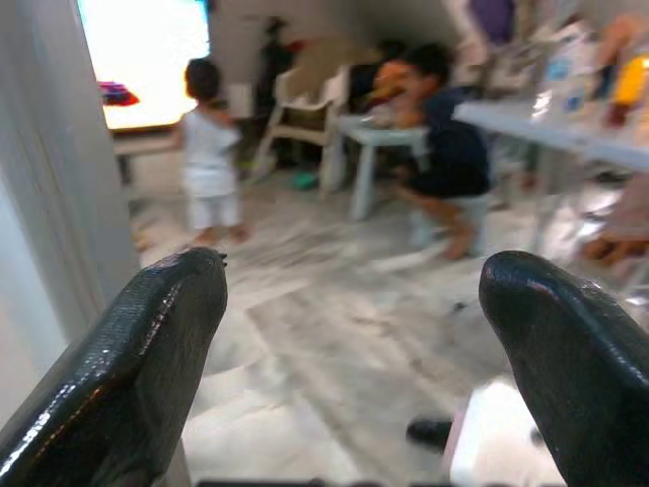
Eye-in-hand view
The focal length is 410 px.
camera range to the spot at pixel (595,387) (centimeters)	6.4
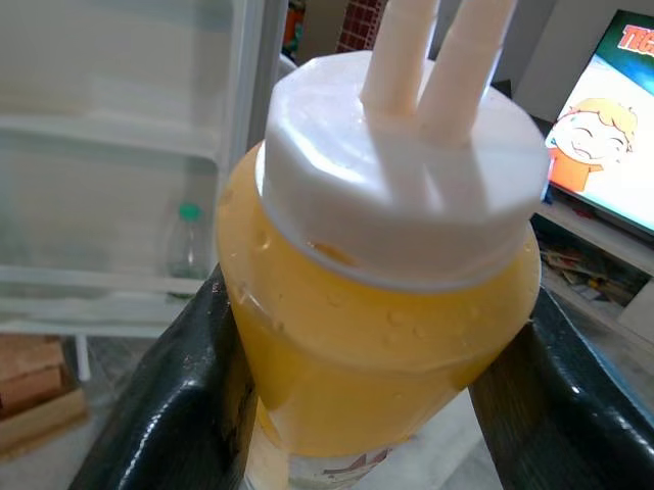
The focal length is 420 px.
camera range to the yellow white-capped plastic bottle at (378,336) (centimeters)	5.7
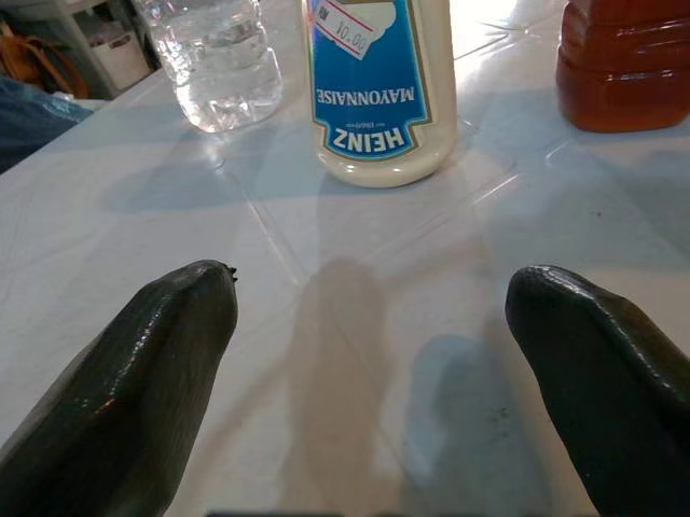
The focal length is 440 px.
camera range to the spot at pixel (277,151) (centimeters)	22.6
